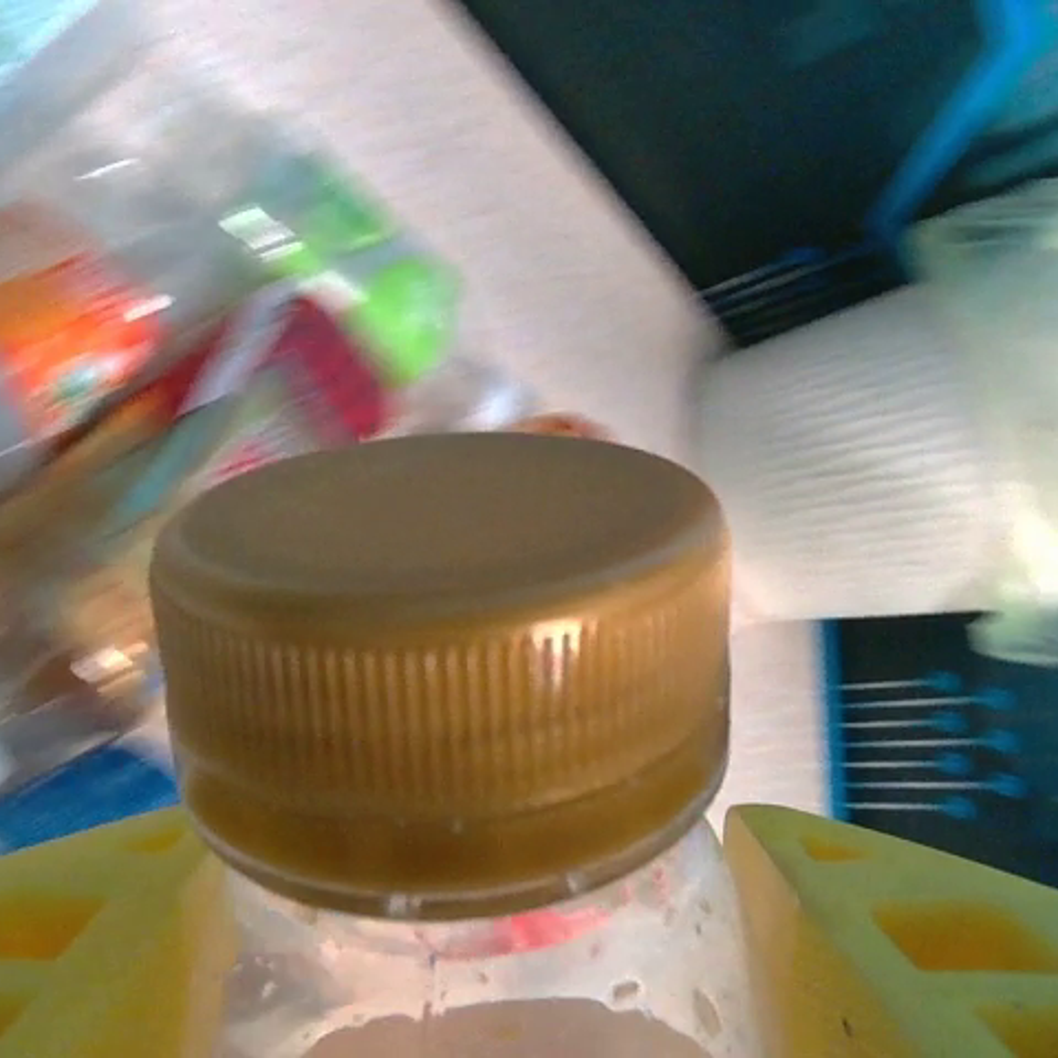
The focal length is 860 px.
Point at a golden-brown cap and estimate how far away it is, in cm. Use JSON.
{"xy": [444, 649], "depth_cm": 5.6}
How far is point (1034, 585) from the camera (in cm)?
51.7
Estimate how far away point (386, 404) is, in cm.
28.5
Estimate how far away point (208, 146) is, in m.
0.329
